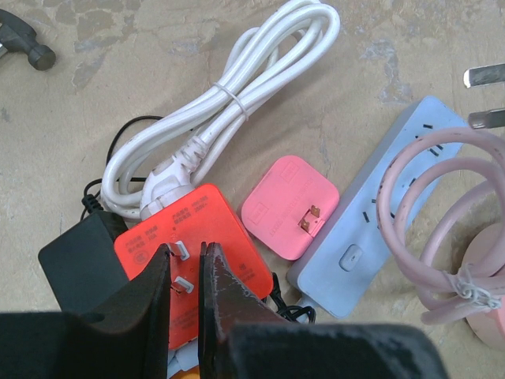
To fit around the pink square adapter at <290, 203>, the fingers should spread 55 millimeters.
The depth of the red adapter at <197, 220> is 157 millimeters.
